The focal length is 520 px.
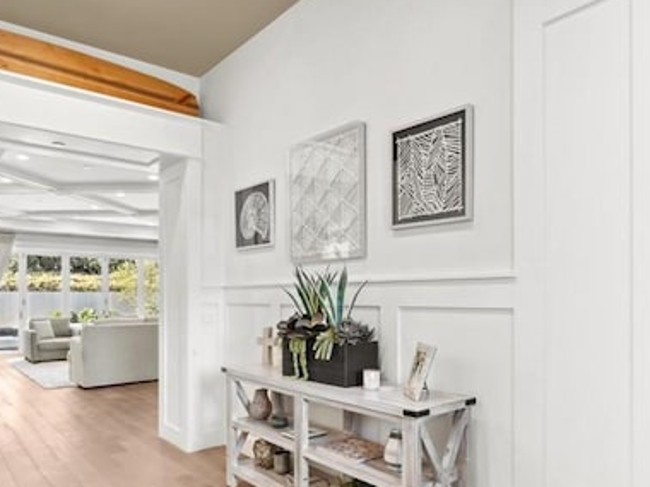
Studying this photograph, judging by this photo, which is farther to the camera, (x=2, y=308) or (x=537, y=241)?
(x=2, y=308)

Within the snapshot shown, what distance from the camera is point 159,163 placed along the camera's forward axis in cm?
438

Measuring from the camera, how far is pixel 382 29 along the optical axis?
2.75 m

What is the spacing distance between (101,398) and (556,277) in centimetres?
543

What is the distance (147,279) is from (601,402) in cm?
1223

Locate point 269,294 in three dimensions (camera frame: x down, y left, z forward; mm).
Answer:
(355, 356, 3509)

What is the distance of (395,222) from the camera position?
252cm

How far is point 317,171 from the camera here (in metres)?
3.11

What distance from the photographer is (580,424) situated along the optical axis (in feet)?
5.52

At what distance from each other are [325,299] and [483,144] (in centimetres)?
108

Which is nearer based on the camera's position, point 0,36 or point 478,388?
point 478,388

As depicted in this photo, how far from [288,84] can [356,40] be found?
70cm

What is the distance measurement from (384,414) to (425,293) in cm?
62

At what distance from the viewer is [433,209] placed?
233 centimetres

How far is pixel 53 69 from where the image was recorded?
3616 mm

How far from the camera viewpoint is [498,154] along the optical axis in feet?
6.83

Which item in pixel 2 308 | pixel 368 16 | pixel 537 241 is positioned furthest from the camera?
pixel 2 308

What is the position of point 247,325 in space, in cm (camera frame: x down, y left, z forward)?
(60, 54, 377)

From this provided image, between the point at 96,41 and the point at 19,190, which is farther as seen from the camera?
the point at 19,190

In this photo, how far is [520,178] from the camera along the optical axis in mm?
1946

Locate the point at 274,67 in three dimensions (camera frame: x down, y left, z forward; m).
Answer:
(-1.16, 0.31, 3.64)

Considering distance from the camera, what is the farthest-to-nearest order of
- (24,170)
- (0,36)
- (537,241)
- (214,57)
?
(24,170) > (214,57) > (0,36) > (537,241)

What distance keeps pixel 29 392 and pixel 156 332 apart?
152cm
